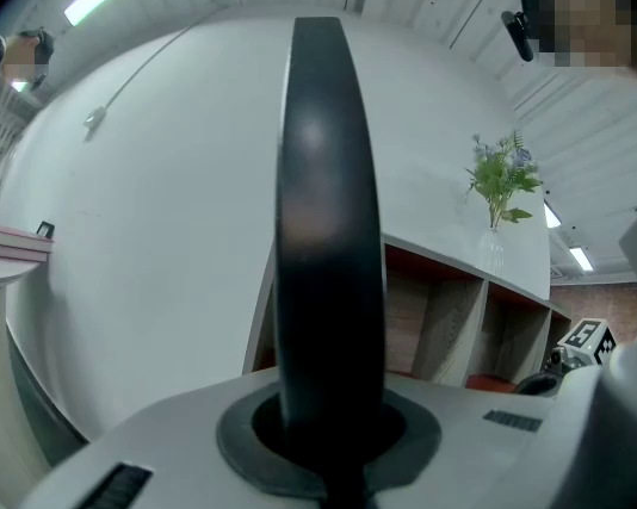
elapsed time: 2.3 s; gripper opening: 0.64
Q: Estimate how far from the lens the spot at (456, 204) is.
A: 393 millimeters
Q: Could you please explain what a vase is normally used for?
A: A vase is normally used to hold and display flowers.
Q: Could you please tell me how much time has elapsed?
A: 2.3 s
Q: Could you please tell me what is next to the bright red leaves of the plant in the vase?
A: The leaves are actually green, and there are small bluish-purple flowers among them.
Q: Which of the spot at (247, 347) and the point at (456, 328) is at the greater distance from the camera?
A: the point at (456, 328)
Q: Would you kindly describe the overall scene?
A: This is a wide-angle indoor view with a tall black piece standing in the center foreground, rising from a pale surface. Behind it are a plain white wall, a wooden unit with open compartments and a vase of flowers. The ceiling is white with bright lights, and parts of the image at the upper edges are pixelated.
